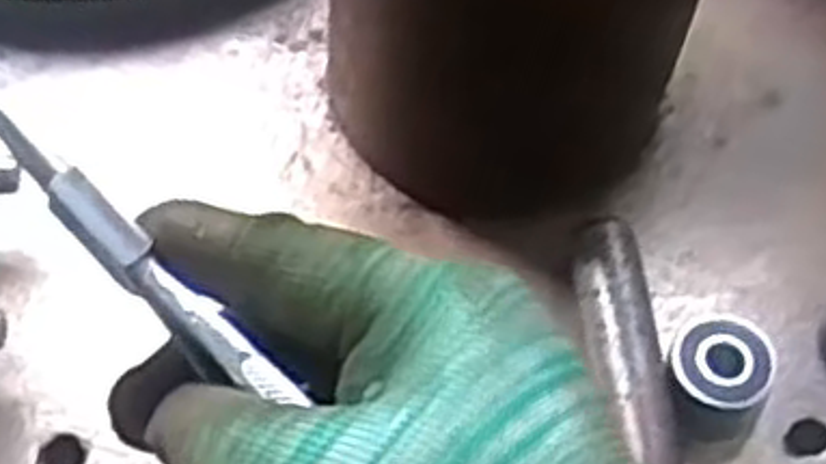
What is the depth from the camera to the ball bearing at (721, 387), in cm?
42.8
